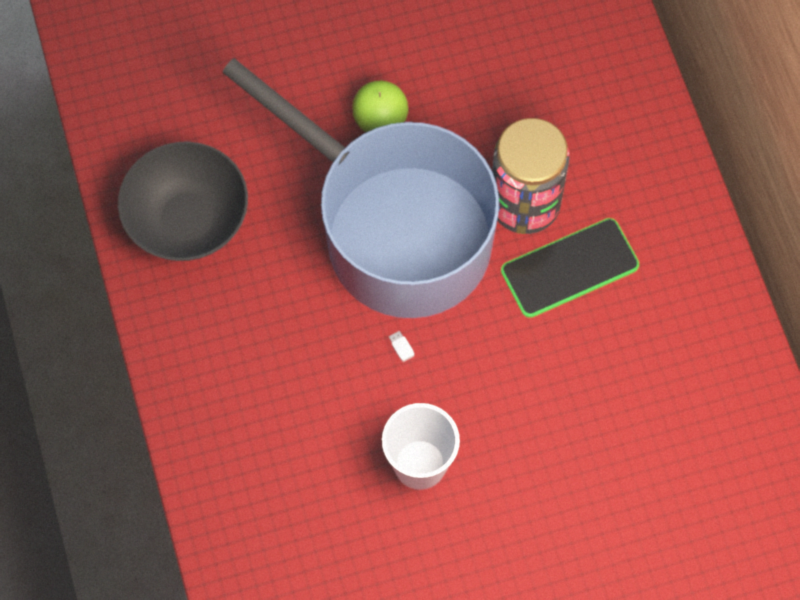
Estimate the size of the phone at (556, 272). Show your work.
True size ≈ 15.1 cm
Edges: (512, 292), (627, 242)
Apparent size = √((627 − 512)² + (292 − 242)²) = 125 px
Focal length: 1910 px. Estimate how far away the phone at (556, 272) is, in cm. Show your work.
Depth = focal length × true size ÷ apparent size = 1910 × 15.1 ÷ 125 = 230.7 cm
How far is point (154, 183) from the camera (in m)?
2.273
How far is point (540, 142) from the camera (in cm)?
214.3
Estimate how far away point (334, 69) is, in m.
2.346
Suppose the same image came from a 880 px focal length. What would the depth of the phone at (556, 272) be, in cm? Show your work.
Depth = focal length × true size ÷ apparent size = 880 × 15.1 ÷ 125 = 106.3 cm
